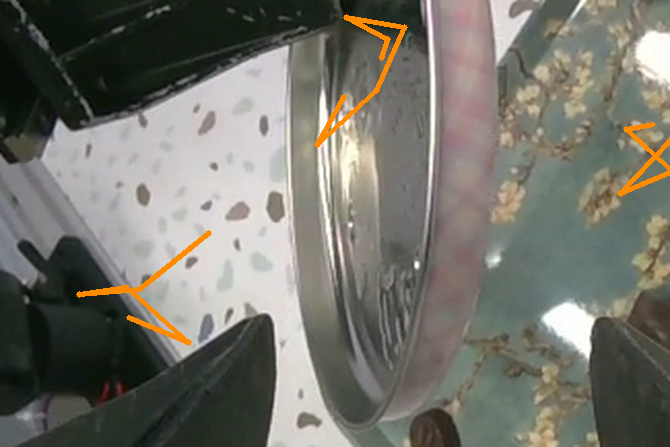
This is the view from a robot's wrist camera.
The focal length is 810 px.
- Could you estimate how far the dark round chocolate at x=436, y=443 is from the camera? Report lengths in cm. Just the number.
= 42.5
